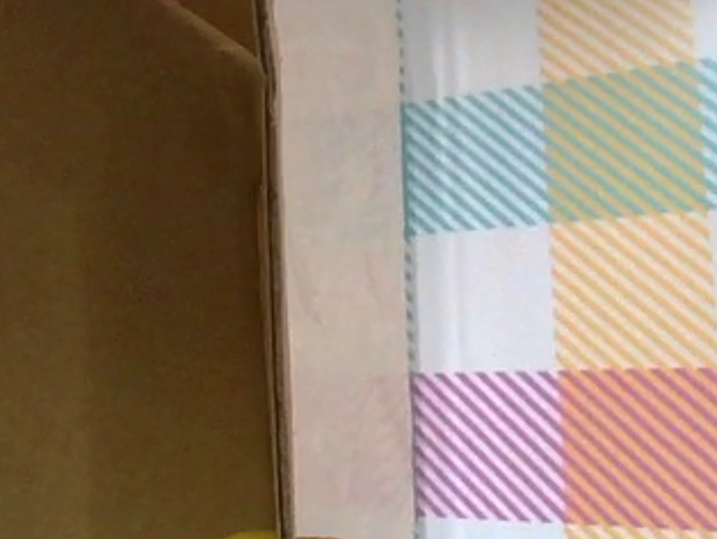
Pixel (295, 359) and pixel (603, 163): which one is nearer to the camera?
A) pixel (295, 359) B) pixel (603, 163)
A)
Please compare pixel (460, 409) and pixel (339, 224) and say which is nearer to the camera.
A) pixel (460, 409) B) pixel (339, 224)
B)
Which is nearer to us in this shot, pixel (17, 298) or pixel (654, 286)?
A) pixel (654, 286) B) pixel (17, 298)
B)
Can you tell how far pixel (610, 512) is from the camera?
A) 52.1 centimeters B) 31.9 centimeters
A)
